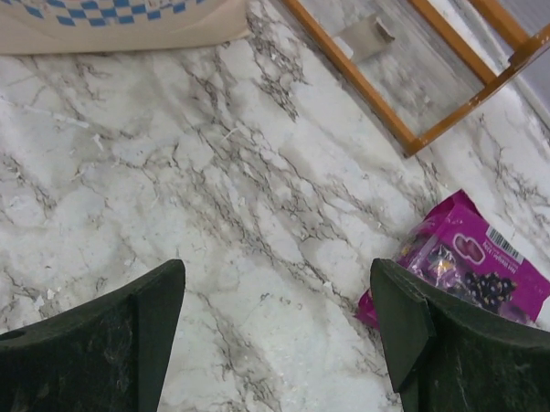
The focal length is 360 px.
distance, fingertips to the magenta candy pack at <455, 251> - 0.25 meters
